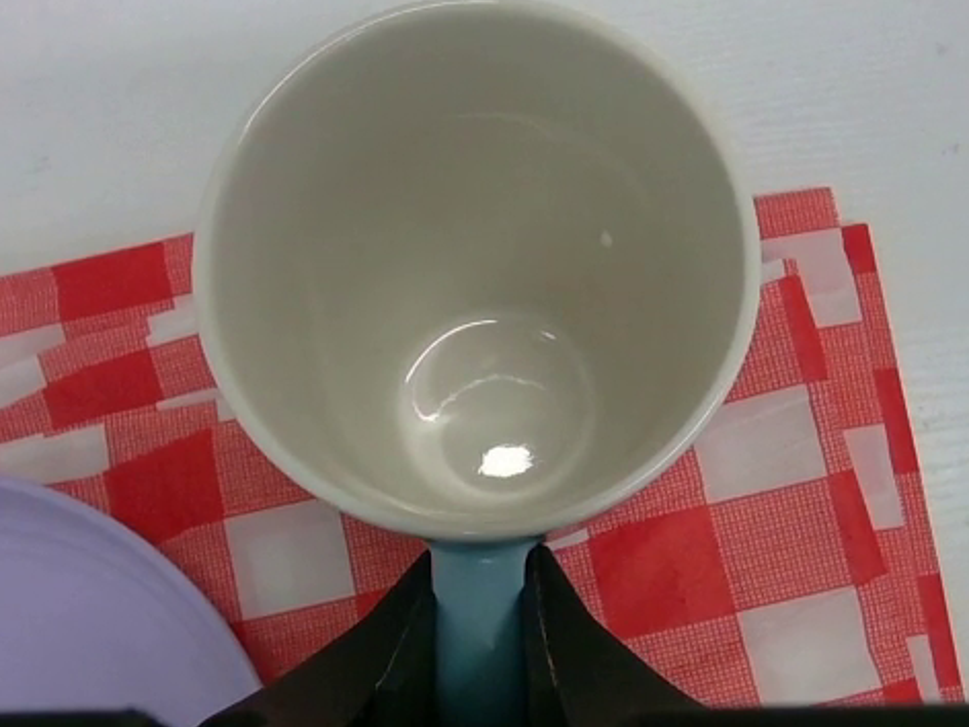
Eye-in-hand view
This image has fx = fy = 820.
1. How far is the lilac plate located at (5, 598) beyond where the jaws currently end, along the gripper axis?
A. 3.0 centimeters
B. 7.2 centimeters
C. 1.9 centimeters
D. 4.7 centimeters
A. 3.0 centimeters
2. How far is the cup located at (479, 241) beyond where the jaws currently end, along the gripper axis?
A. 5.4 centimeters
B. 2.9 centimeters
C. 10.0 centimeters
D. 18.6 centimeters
A. 5.4 centimeters
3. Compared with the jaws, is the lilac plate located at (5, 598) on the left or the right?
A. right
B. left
B. left
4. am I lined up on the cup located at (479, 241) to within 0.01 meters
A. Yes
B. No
B. No
